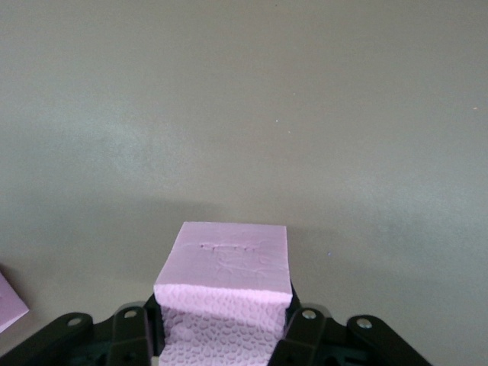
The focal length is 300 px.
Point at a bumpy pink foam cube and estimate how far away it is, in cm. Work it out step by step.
Pixel: (223, 287)
Endpoints: (155, 293), (291, 294)
Size in the image = √((291 − 155)² + (294 − 293)²) = 136 px
Physical size ≈ 5.4 cm
Depth = focal length × physical size ÷ size in the image = 300 × 5.4 ÷ 136 = 11.9 cm
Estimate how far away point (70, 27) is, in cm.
26.9
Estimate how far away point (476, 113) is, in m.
0.26
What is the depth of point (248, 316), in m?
0.12
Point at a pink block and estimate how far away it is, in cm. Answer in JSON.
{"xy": [12, 308], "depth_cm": 26.1}
